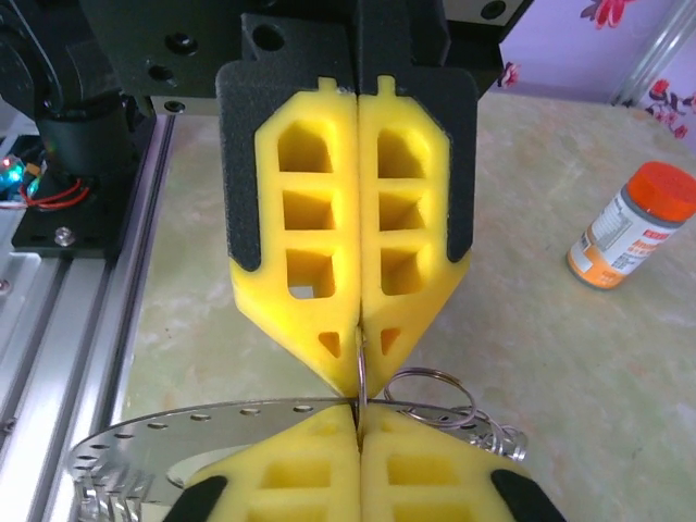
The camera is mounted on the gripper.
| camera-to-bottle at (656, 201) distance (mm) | 316 |
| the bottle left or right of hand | right |
